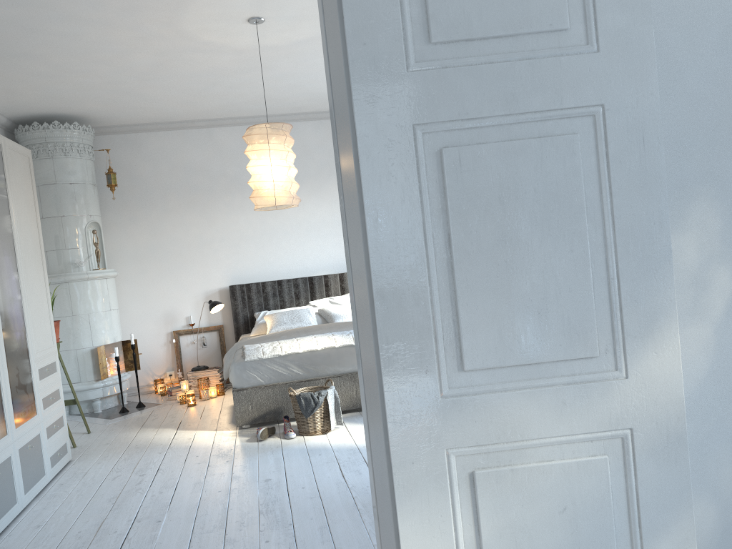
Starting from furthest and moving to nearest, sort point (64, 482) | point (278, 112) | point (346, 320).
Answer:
1. point (278, 112)
2. point (346, 320)
3. point (64, 482)

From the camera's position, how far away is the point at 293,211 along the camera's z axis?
275 inches

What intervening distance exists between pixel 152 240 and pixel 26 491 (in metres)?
3.54

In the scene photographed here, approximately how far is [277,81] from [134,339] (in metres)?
3.11

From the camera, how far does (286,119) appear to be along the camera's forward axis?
6882mm

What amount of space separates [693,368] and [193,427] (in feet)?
13.7

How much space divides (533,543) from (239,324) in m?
5.60

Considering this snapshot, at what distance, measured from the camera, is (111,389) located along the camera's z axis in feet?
19.9

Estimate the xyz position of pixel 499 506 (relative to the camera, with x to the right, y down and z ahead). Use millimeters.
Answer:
(298, 492, 1417)

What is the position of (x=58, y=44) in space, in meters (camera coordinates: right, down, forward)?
(-2.04, -1.60, 4.20)

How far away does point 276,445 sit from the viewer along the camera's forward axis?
4290 millimetres

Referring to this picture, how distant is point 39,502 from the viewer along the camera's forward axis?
365 cm

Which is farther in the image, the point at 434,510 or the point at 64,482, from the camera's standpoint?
the point at 64,482

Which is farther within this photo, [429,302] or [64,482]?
[64,482]

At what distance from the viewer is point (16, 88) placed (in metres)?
5.02

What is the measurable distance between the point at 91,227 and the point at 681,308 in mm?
5790

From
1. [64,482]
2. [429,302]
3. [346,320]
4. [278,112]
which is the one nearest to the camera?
[429,302]

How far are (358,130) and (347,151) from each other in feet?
0.54

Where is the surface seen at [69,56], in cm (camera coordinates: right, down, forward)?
(-207, -161, 443)

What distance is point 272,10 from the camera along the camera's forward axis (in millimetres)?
4015

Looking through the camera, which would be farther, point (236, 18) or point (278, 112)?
point (278, 112)

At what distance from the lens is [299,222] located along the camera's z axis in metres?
6.99

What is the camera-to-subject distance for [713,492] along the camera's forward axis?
1.63m
